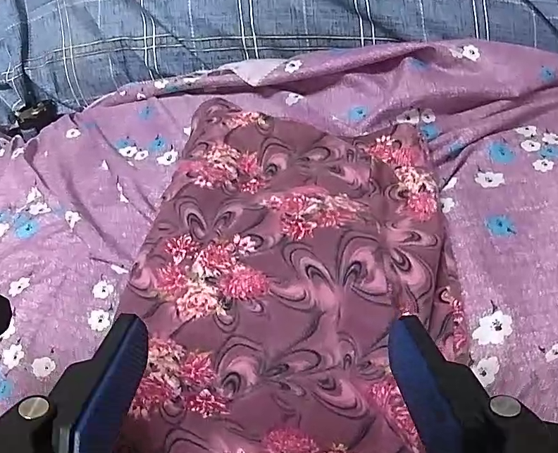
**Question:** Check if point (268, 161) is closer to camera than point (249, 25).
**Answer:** Yes

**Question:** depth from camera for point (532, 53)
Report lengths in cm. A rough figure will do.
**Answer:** 43 cm

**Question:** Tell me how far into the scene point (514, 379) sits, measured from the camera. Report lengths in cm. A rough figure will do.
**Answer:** 21 cm

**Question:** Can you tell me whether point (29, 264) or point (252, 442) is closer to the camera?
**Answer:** Point (252, 442)

